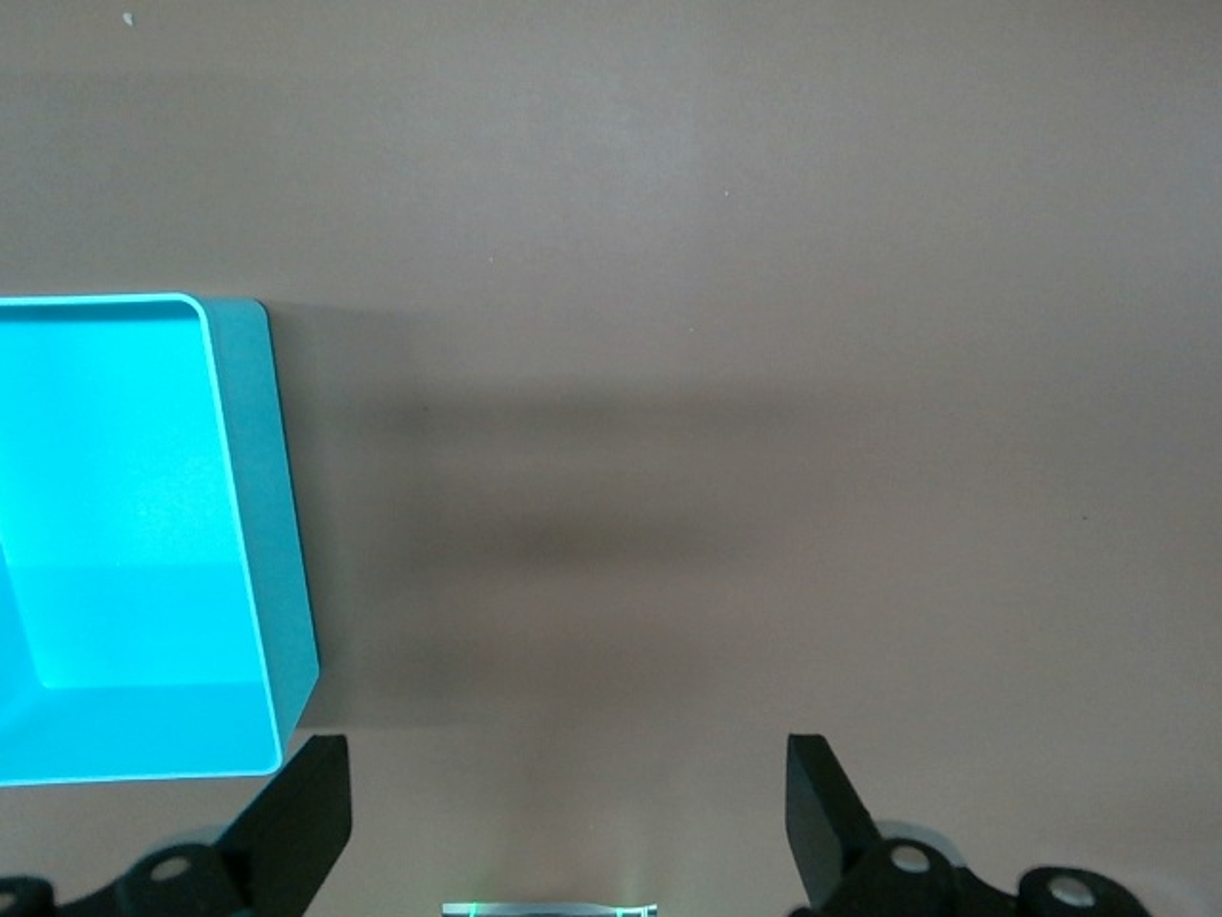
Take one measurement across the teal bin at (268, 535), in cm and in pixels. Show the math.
Actual size ≈ 33.4 cm
Edge pixels: (159, 295), (159, 778)
Size in the image = 778 − 295 = 483 px
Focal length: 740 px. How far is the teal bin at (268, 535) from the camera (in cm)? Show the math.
Depth = focal length × actual size ÷ size in the image = 740 × 33.4 ÷ 483 = 51.2 cm
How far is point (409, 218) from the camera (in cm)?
49.6
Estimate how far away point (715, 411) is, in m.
0.54
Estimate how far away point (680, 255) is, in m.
0.51
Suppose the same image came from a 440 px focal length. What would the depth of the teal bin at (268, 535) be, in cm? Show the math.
Depth = focal length × actual size ÷ size in the image = 440 × 33.4 ÷ 483 = 30.4 cm
